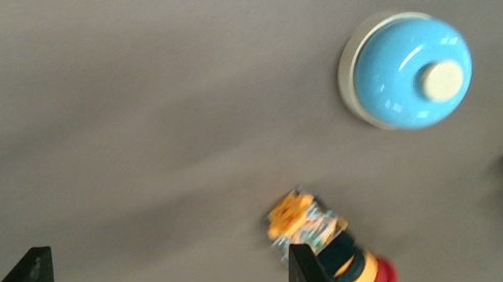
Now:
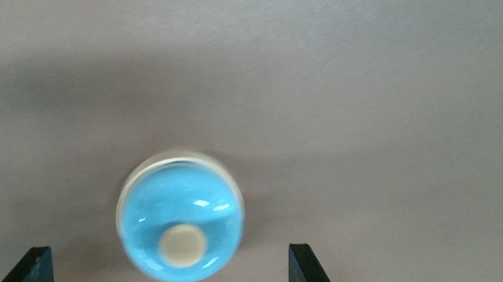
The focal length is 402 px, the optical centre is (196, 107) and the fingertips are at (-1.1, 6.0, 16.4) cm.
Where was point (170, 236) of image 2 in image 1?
[430, 77]
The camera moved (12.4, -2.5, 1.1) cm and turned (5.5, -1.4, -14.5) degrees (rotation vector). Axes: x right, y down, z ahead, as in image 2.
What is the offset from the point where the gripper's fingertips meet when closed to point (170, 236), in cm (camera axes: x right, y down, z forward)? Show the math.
Match in image 1: (430, 77)
Lens distortion: small
Without the rotation = (430, 77) rotated by (-5.5, 1.4, 14.5) degrees = (440, 177)
Parallax in x = 440 - 170 = 270 px
Pixels from centre = 440 - 196 = 244 px
Depth = (focal length * move right - pixels from centre * move ahead) / parallax = (402 * 12.4 - 244 * 1.1) / 270 = (4984.8 - 268.4) / 270 = 4716.4 / 270 = 17.5 cm
Right of the camera = (x - centre x) * depth / focal length = (170 - 196) * 17.5 / 402 = -1.1 cm
Down from the camera = (y - centre y) * depth / focal length = (236 - 107) * 17.5 / 402 = 5.6 cm
From the fingertips = (right, down, depth) - fingertips = (-1.1, 5.6, 17.5) - (-1.1, 6.0, 16.4) = (0.0, -0.4, 1.1) cm
Would the fingertips close on that exact spot? maybe
